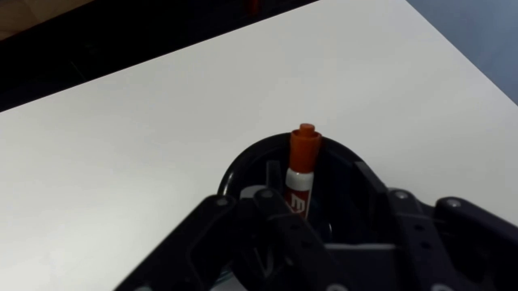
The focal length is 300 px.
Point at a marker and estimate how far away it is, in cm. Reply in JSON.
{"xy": [306, 138], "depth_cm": 16.9}
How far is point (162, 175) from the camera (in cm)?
26.7
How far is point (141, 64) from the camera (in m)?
0.32
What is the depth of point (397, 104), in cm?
32.2
